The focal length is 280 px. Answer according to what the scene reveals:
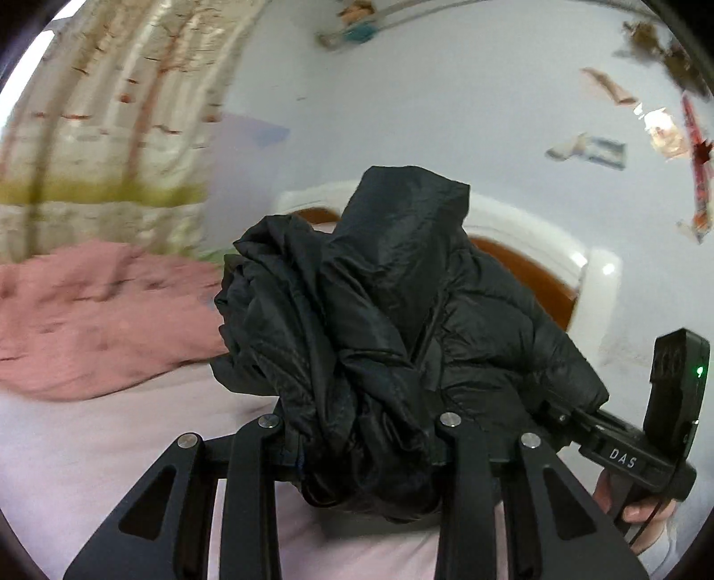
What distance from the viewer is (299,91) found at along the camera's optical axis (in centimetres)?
119.6

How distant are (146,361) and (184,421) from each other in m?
0.164

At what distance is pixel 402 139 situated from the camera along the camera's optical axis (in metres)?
0.924

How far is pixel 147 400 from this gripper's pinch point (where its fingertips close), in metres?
0.494

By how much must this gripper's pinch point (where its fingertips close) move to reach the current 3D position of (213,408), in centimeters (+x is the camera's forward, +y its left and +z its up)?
(31.2, 26.8, -17.5)

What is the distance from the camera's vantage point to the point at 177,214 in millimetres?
975

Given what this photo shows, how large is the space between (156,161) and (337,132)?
0.844 meters

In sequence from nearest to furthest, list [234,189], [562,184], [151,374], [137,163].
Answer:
1. [151,374]
2. [562,184]
3. [137,163]
4. [234,189]

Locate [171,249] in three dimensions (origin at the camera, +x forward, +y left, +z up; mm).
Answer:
(1006, 812, 215)

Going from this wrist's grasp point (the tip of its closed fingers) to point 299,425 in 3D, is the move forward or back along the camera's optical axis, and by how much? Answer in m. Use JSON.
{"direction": "back", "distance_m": 0.041}

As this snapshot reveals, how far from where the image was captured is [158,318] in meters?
0.480

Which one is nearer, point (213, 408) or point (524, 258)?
point (213, 408)

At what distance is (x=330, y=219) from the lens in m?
1.089

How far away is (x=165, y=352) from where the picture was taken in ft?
1.543

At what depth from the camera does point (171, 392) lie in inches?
16.99

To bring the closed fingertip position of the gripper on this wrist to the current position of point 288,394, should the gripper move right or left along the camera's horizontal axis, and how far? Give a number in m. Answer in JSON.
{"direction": "left", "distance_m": 0.025}

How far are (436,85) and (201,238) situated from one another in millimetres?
1243

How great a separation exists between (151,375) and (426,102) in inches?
48.12

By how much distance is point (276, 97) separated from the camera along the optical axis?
113.1 centimetres

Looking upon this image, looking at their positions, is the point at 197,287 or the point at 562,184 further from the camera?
the point at 197,287

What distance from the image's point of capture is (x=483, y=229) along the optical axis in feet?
2.362

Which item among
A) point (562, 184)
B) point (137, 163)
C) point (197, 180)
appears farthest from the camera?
point (197, 180)

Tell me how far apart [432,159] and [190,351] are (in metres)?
0.935

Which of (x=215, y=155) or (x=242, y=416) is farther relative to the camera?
(x=215, y=155)

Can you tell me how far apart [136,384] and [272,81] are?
148.0 centimetres

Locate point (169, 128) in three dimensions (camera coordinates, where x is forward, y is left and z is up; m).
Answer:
(0.780, 0.772, 0.706)

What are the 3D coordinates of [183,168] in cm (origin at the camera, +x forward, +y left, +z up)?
(90.7, 73.2, 55.0)
